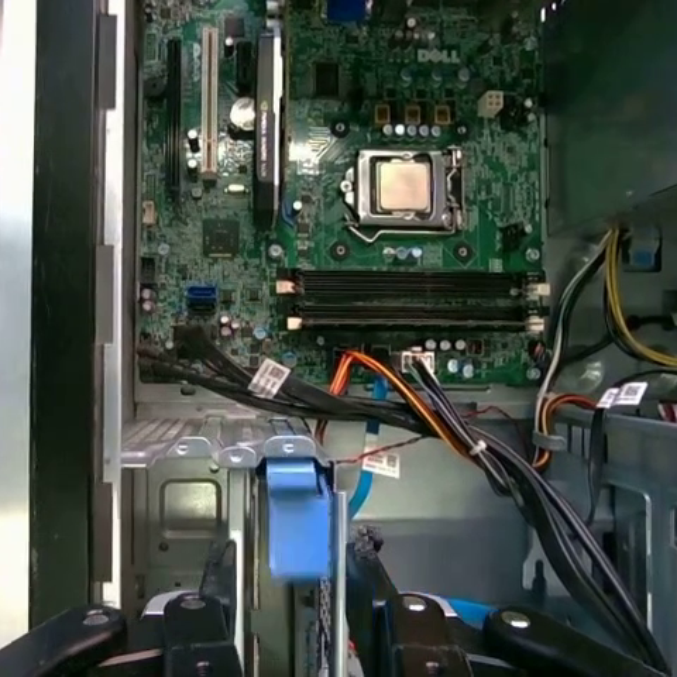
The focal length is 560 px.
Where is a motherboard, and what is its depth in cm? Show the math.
Pixel: (342, 148)
Endpoints: (143, 187), (541, 194)
Apparent span = sqrt((541 - 143)^2 + (194 - 187)^2) = 398 px
True span ≈ 24.2 cm
Distance = focal length * true span / apparent span = 560 * 24.2 / 398 = 34.1 cm
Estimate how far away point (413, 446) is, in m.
0.354
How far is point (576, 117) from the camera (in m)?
0.321
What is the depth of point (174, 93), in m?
0.330
